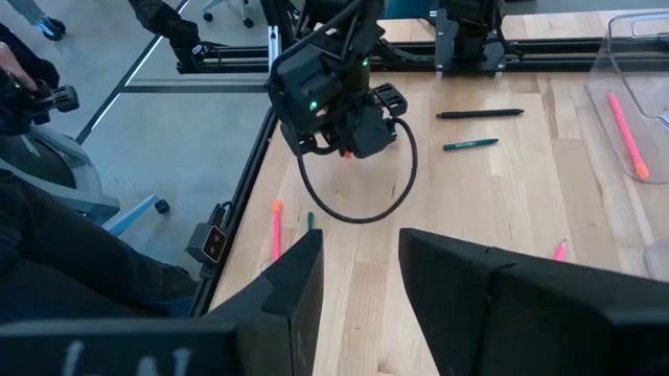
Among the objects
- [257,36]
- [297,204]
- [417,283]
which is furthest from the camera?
[257,36]

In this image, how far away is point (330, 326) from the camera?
0.43 metres

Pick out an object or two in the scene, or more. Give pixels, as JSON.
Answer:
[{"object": "seated person", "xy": [63, 240]}]

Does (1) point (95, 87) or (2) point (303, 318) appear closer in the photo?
(2) point (303, 318)

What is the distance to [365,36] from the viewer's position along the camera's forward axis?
0.35m

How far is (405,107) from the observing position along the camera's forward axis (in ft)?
1.62

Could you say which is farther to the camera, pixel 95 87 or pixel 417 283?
pixel 95 87

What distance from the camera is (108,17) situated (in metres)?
3.21

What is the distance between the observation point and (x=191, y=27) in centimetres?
72.1

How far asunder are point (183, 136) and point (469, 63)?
1.81m

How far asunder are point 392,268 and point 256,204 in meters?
0.25

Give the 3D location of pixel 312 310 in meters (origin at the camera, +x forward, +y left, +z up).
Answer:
(0.075, 0.005, -0.028)

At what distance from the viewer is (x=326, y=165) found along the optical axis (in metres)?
0.58

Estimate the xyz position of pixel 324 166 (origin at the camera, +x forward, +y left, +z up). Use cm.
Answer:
(58.2, 1.8, 3.3)

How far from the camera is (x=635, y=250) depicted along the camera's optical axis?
1.391ft

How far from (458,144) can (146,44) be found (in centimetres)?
307.9

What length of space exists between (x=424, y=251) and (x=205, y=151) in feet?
6.50

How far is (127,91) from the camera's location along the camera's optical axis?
241.2 cm
